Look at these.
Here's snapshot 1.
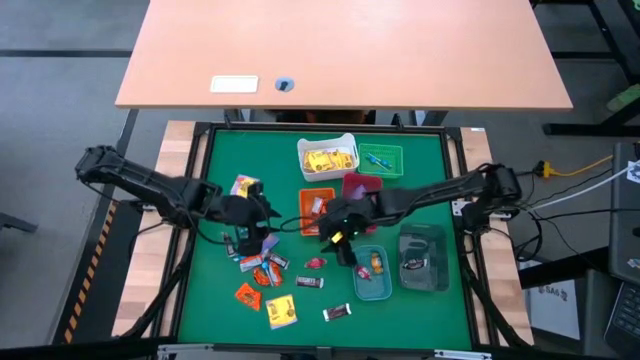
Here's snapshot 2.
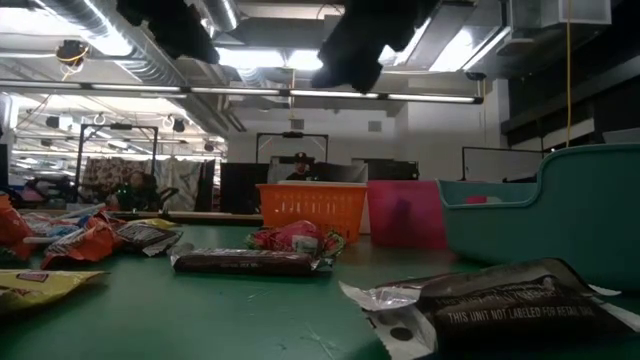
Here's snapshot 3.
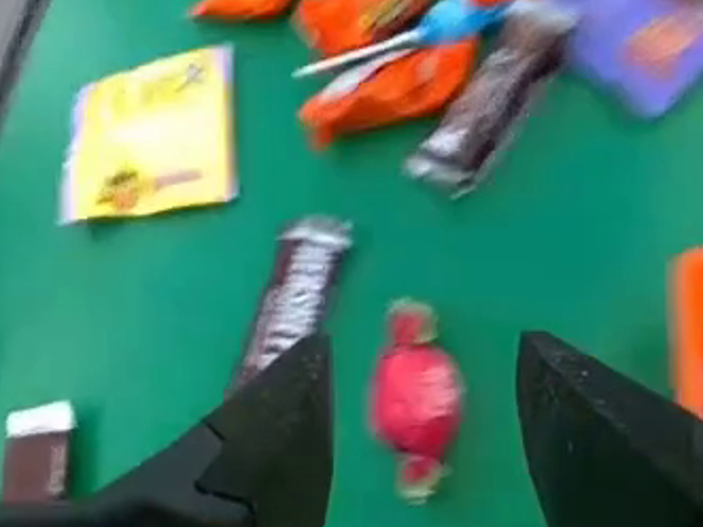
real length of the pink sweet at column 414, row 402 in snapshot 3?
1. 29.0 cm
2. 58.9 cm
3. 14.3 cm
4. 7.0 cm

4

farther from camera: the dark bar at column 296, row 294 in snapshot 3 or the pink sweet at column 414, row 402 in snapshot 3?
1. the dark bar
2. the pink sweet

1

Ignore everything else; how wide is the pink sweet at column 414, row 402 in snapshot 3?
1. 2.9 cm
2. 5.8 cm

1

